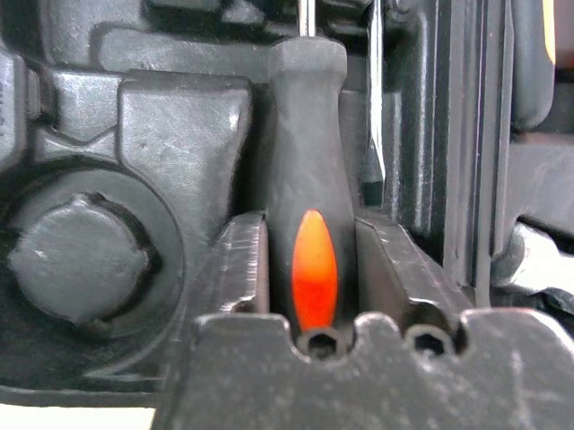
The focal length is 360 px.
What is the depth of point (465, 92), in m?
0.097
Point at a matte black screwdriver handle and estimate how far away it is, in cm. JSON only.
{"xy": [308, 66], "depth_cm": 8.1}
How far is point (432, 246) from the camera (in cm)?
10.0
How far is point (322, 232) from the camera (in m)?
0.078
